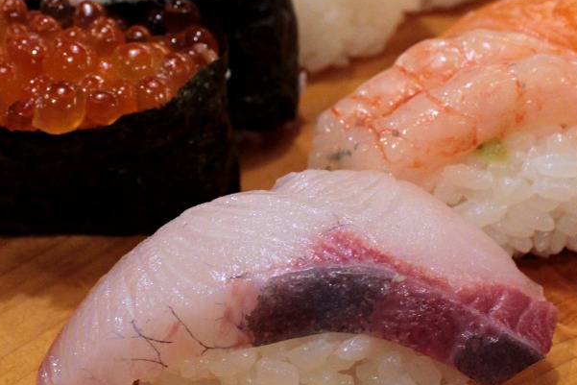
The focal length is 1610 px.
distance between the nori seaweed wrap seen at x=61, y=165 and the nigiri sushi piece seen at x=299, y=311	48 mm
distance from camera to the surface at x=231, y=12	259 mm
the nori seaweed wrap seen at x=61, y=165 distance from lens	243 mm
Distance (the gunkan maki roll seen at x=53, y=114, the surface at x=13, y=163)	13 mm
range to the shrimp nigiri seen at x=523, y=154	244 mm
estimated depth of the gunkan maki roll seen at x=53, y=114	235 mm
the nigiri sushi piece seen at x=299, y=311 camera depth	217 mm
